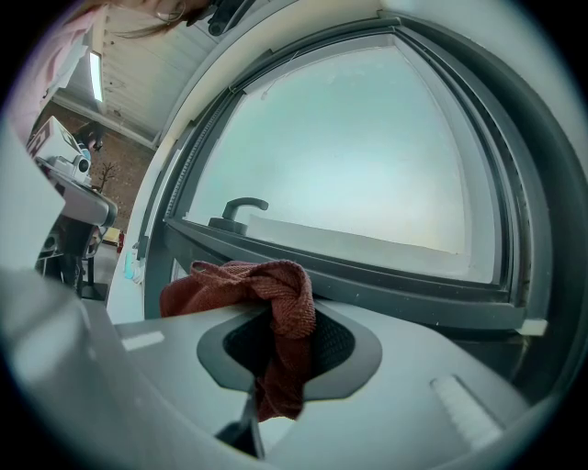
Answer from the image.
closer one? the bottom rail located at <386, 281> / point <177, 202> the bottom rail located at <386, 281>
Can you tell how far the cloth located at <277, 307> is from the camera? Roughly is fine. 8 cm
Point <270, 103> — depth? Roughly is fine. 39 cm
